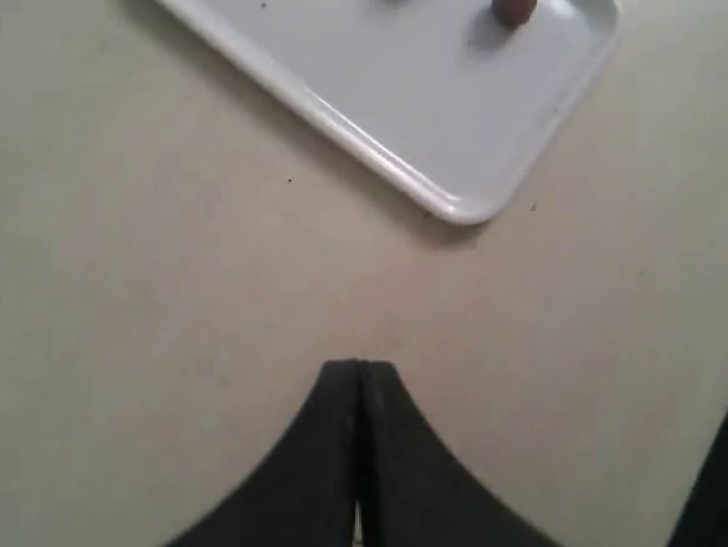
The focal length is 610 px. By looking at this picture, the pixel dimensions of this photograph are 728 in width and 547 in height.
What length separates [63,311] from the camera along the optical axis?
31.8cm

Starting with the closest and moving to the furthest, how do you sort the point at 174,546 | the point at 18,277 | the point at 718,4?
the point at 174,546 → the point at 18,277 → the point at 718,4

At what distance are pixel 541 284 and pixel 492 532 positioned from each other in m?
0.311

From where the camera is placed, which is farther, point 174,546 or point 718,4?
point 718,4

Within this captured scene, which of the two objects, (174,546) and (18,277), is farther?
(18,277)

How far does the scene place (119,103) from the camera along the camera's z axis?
33.2cm

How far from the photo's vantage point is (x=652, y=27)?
39.5 centimetres

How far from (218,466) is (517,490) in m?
0.164

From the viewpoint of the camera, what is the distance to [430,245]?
0.354m

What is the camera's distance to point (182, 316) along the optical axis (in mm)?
327

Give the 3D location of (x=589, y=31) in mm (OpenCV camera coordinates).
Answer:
(143, -153, 386)

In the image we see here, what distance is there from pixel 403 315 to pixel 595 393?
12.2cm

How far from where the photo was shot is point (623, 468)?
361 millimetres

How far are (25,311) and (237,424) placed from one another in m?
0.123

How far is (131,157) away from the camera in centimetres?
33.0

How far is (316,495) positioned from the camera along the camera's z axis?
0.242 ft

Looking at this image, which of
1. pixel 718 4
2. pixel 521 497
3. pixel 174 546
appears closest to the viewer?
pixel 174 546

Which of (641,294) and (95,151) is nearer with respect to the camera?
(95,151)

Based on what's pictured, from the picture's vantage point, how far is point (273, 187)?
34.1 centimetres

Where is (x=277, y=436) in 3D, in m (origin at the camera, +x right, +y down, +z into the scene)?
(-0.046, 0.087, 0.331)

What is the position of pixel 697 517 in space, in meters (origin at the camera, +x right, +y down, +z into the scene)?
(0.192, 0.140, 0.366)

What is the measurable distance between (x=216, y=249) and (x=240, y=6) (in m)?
0.142

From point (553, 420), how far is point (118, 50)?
321 mm
